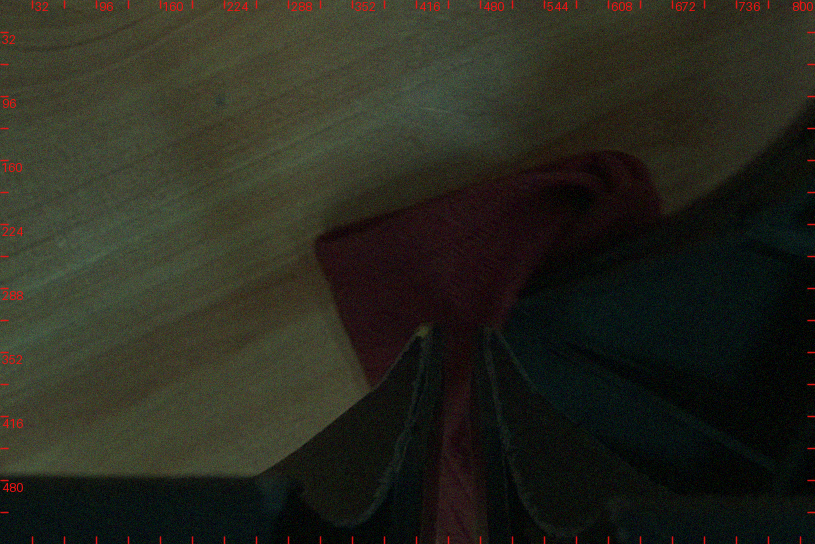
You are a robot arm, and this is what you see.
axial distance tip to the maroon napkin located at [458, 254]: 1.0 in
